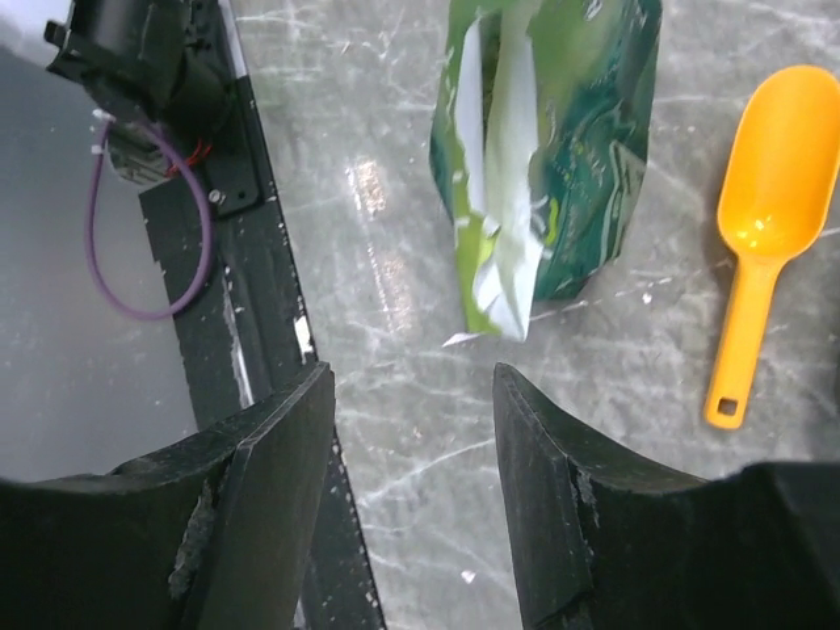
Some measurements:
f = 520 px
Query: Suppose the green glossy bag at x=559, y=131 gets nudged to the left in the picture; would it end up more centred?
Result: yes
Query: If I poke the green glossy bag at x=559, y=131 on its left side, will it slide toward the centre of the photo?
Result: no
